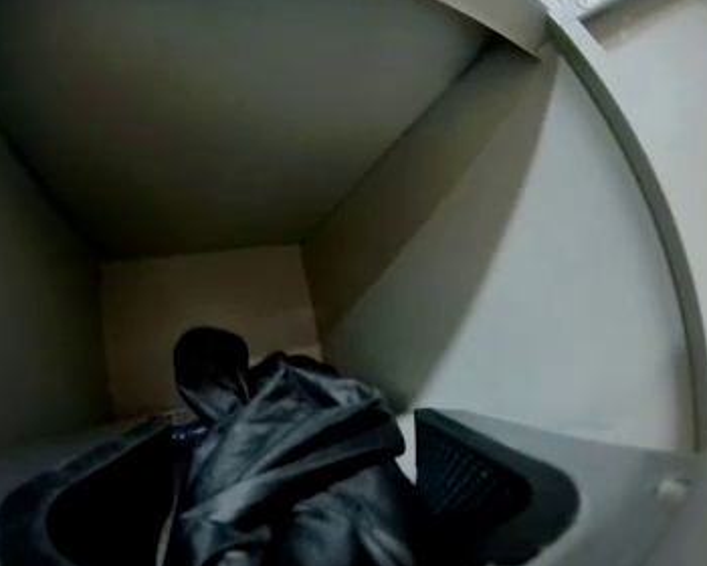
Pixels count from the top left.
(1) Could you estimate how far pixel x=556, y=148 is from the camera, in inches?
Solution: 5.9
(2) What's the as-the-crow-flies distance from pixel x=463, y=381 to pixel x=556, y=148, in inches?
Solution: 6.7
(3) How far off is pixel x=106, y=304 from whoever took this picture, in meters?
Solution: 0.287
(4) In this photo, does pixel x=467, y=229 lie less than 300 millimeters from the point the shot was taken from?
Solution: yep
